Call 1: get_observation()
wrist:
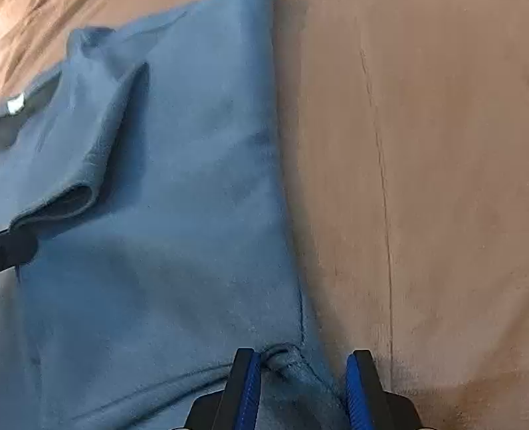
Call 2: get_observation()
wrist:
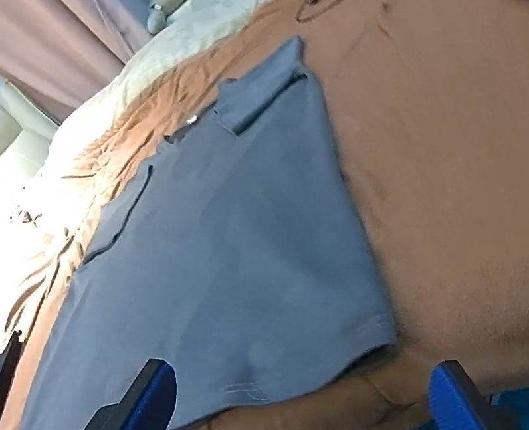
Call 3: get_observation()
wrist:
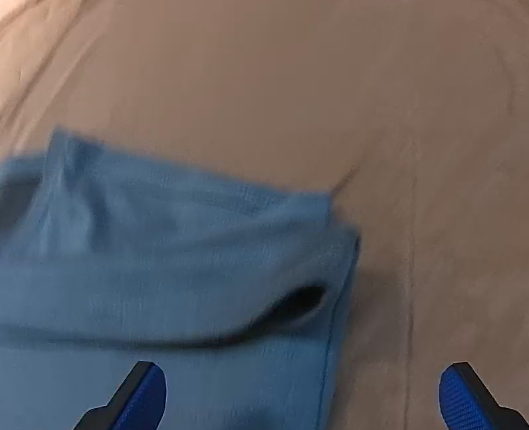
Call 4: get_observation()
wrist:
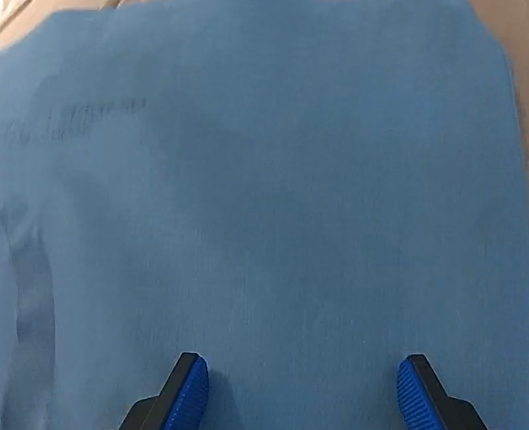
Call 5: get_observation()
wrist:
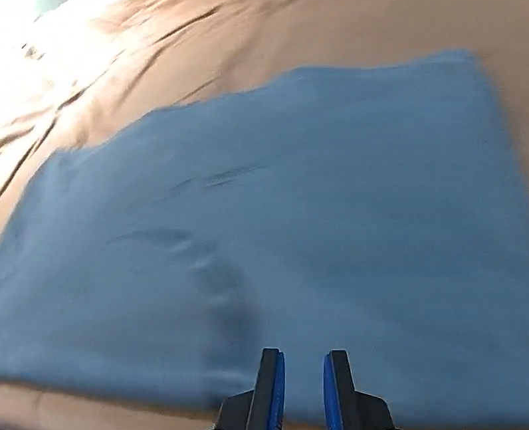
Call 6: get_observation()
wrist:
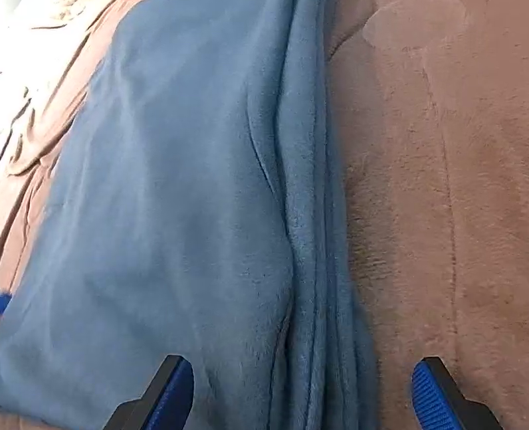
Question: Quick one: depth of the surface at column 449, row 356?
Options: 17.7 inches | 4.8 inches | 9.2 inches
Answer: 4.8 inches

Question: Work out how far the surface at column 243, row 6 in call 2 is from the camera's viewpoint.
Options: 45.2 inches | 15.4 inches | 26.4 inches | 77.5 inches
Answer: 45.2 inches

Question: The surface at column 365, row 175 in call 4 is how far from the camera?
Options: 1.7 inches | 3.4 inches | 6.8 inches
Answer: 6.8 inches

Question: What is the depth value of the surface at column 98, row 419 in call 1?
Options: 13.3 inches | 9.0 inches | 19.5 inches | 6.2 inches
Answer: 6.2 inches

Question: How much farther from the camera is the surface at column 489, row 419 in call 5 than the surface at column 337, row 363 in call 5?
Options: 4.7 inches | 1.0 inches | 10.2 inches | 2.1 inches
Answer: 2.1 inches

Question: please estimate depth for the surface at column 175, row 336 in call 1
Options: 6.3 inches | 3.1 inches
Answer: 6.3 inches

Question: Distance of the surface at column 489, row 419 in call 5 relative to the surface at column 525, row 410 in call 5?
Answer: 0.7 inches

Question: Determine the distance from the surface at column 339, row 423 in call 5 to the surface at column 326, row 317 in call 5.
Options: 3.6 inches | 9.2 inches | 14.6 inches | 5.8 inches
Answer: 5.8 inches

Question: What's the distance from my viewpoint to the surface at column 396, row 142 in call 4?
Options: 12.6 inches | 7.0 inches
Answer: 7.0 inches

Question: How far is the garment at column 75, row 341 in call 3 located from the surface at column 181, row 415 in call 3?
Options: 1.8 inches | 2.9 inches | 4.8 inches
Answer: 2.9 inches

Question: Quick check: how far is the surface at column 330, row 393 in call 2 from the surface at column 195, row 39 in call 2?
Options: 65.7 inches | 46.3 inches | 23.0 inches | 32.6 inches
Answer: 46.3 inches

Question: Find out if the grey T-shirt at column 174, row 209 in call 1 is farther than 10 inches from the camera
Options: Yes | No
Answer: No

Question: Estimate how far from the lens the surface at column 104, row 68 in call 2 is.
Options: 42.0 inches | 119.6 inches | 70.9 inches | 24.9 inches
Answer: 70.9 inches

